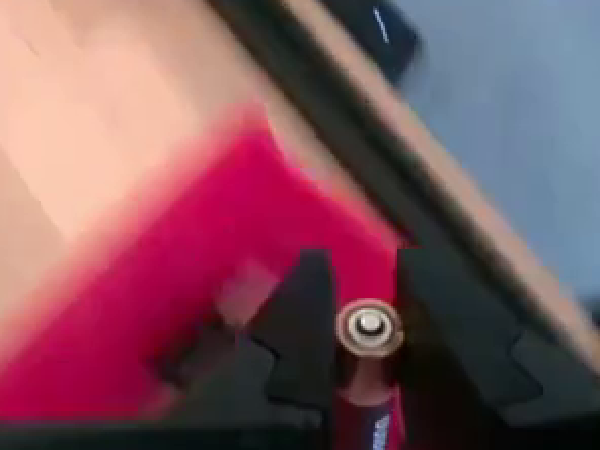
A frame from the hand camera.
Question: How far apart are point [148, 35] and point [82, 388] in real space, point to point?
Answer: 0.158 m

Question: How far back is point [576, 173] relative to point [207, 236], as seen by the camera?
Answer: 0.981 m

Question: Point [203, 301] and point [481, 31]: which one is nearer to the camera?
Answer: Point [203, 301]

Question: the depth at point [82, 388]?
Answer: 0.168 m

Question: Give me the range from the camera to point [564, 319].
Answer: 0.238 m

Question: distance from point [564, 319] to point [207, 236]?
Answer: 0.140 m

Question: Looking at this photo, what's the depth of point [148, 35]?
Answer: 0.270 m

